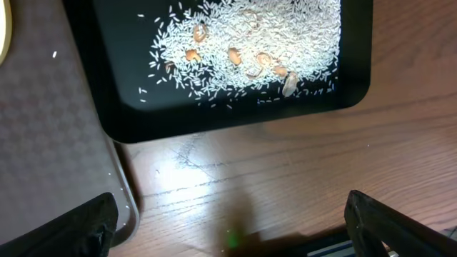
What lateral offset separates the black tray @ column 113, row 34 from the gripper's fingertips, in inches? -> Just about 4.6 inches to the left.
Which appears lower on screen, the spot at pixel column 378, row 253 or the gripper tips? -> The spot at pixel column 378, row 253 is lower in the picture.
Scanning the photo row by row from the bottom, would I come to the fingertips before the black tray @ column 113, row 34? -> Yes.
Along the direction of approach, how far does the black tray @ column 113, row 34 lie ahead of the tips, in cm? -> 18.0 centimetres forward.
